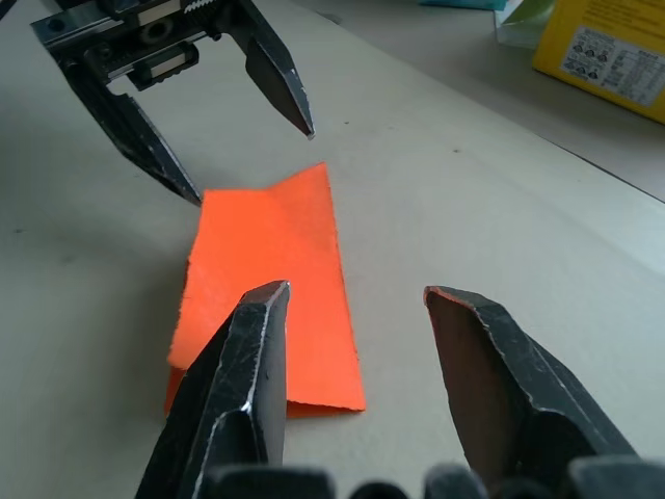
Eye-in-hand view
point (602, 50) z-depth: 11.3 inches
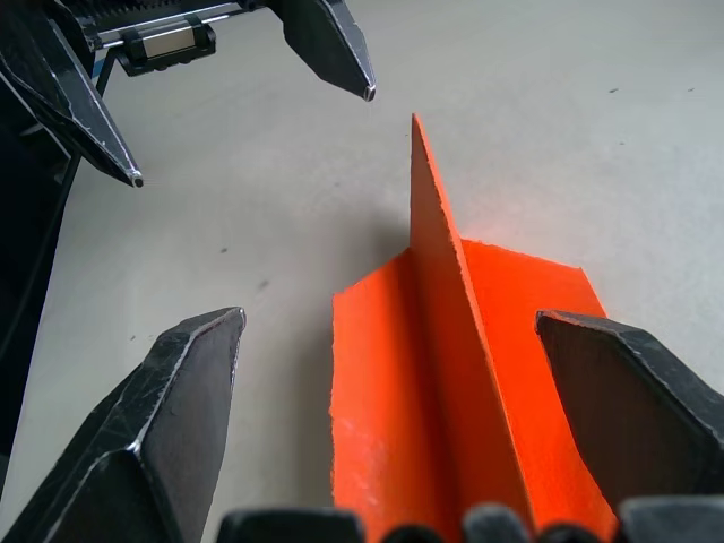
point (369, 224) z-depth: 7.9 inches
